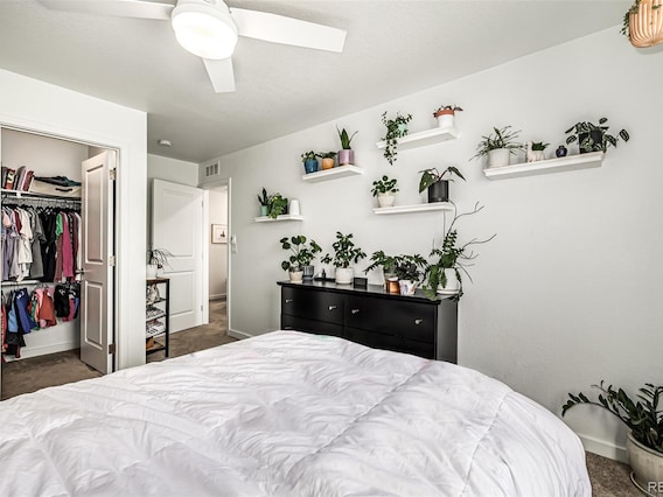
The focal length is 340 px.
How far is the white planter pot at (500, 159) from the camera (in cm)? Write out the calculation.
Opposite edges: (487, 157), (510, 157)
Real size ≈ 15.4 cm
Apparent size = 510 - 487 = 23 px
Distance from the camera = focal length * real size / apparent size = 340 * 15.4 / 23 = 227.7 cm
